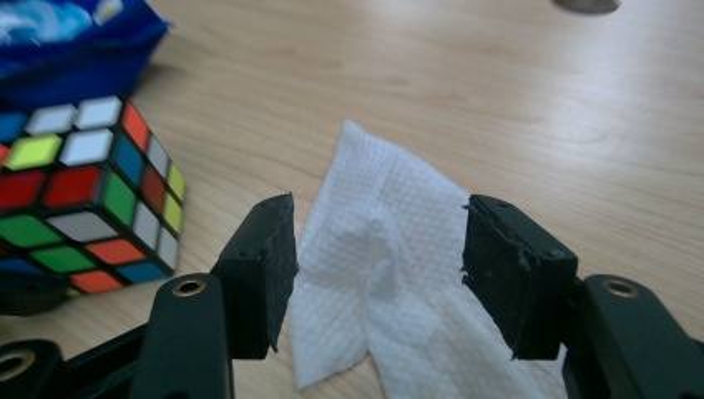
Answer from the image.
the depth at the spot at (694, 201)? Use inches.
About 6.6 in
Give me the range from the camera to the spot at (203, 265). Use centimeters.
About 16.2 cm
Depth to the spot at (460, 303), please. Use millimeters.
About 145 mm
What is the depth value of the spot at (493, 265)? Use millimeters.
About 82 mm
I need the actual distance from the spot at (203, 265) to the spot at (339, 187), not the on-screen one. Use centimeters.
About 7.4 cm
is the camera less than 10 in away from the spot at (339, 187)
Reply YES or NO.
YES
